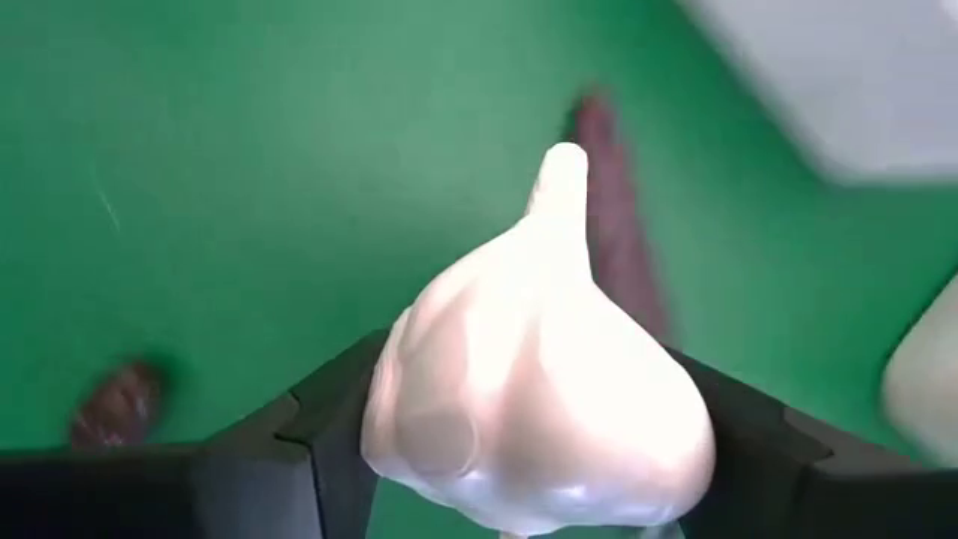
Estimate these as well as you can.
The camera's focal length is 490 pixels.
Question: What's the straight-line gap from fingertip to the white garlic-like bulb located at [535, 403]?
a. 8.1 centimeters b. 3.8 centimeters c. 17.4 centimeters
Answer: b

